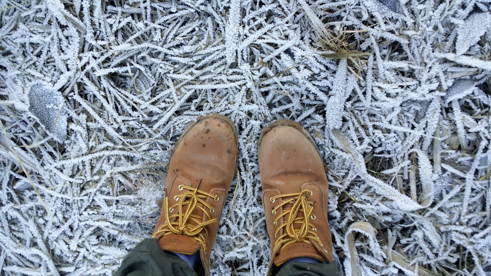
narrower than 0.5 meters, the pair of hiking boots? Yes or no?
Answer: Yes.
Can you estimate how wide the frost-covered leaf seen at <49, 110> actually is (m)?
Answer: 0.051 meters.
Looking at this photo, what's the depth of the yellow shoelace seen at <188, 215> (m)?
Answer: 0.472 meters.
How long is the frost-covered leaf seen at <49, 110> in reality (m)?
Answer: 0.104 meters.
Estimate how far from the lens the boot tongue seen at <296, 245> is. In m, please.
Answer: 0.457 meters.
